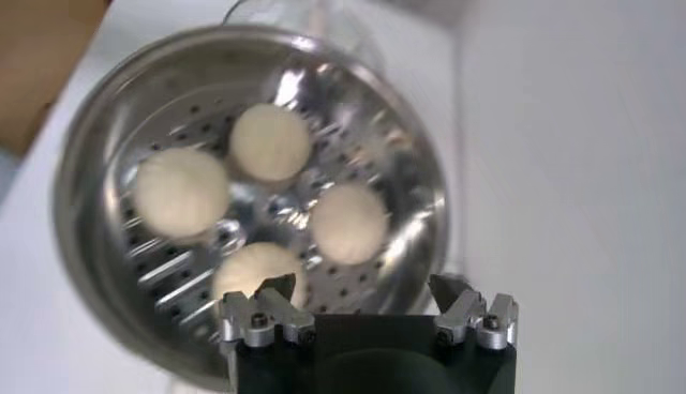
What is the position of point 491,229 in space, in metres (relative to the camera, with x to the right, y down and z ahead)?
(0.242, 0.052, 0.587)

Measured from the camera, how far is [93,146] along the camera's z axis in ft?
0.839

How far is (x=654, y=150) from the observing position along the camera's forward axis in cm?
54.4

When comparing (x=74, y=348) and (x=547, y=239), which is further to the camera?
(x=547, y=239)

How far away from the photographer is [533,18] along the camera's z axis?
0.552 m

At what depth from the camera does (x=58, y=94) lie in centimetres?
113.3

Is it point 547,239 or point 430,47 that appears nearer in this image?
point 547,239

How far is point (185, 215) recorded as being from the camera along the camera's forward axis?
0.271 meters

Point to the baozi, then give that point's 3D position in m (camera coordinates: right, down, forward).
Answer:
(269, 141), at (-0.069, -0.051, 0.314)

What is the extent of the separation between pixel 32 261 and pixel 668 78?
867mm

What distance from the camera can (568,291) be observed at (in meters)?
0.600

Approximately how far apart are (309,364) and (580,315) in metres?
0.632

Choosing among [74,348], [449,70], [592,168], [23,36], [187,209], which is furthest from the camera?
[23,36]

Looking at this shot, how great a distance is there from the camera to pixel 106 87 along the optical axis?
254 mm

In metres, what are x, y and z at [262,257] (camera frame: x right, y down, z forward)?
(-0.067, 0.046, 0.276)

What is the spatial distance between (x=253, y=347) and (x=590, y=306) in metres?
0.665

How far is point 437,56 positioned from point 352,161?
452 mm

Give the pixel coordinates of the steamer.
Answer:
(412, 182)

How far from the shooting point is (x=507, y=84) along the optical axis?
57.9 centimetres
